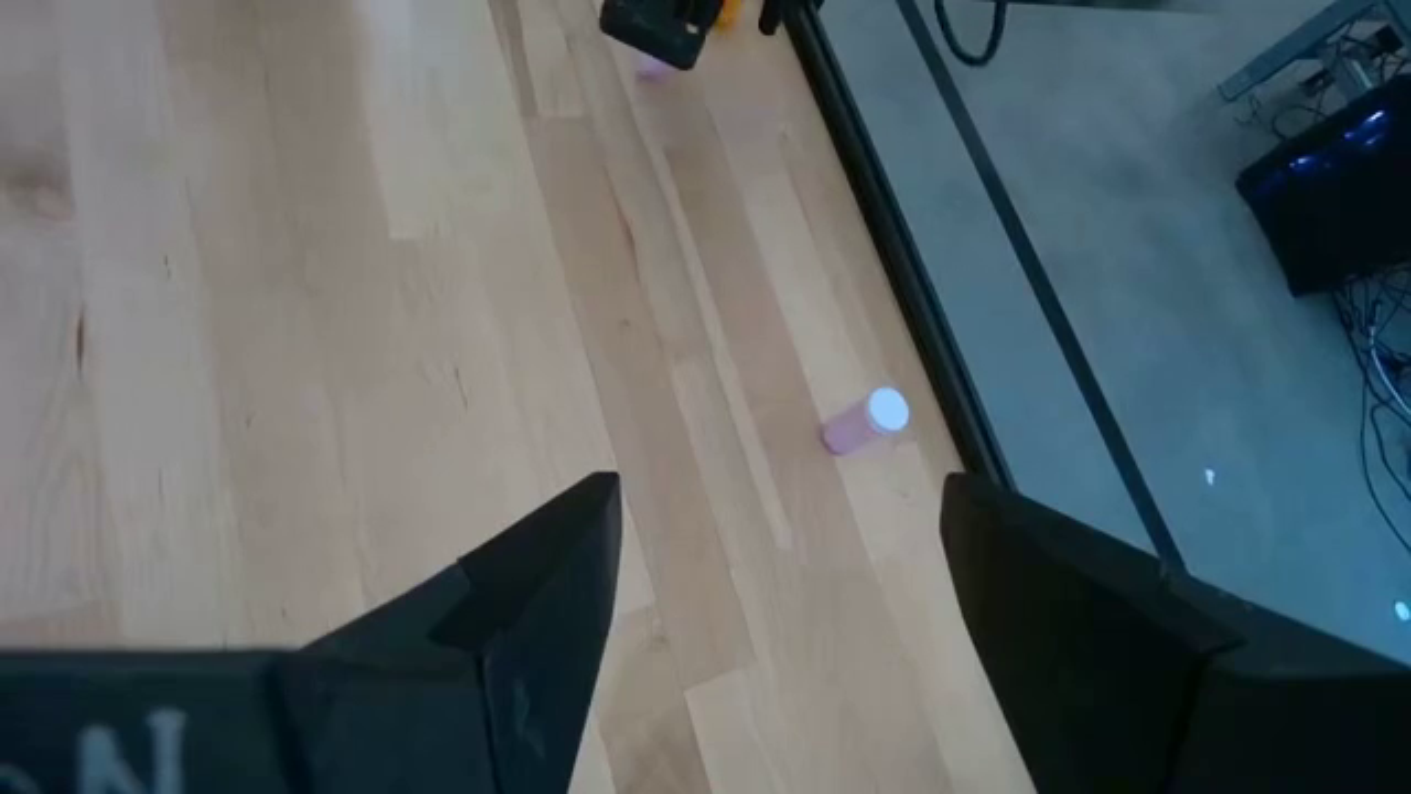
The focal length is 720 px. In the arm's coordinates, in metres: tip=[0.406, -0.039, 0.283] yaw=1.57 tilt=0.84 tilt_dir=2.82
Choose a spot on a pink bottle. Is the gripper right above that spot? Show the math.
Pink bottle: at (878, 415)
Where the gripper would land: (531, 657)
Error right in the image ≈ 0.176 m
Error up in the image ≈ 0.133 m
Image right, in the arm's axes = (cos(yaw), sin(yaw)) = (cos(1.57), sin(1.57)) = (0.001, 1.000)
Image up, in the arm's axes = (-sin(yaw), cos(yaw)) = (-1.000, 0.001)
Move = error right × image right + error up × image up = 0.176 × (0.001, 1.000) + 0.133 × (-1.000, 0.001) = (-0.133, 0.176) m
Goal = tip + move = (0.406, -0.039) + (-0.133, 0.176) = (0.273, 0.137) m
Length of the move = √((-0.133)² + 0.176²) = 0.221 m
Lined up (within 0.02 m)? 0.221 ≥ 0.02, so no
